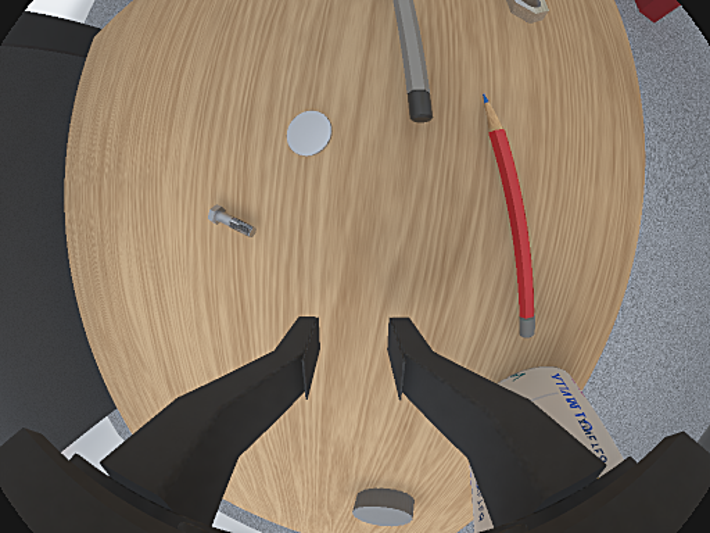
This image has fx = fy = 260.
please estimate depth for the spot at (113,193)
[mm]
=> 155 millimetres
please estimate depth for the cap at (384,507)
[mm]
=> 143 millimetres
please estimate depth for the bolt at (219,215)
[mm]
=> 123 millimetres
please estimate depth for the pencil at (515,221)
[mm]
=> 94 millimetres
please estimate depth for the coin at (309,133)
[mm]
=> 108 millimetres
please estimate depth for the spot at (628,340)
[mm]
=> 685 millimetres
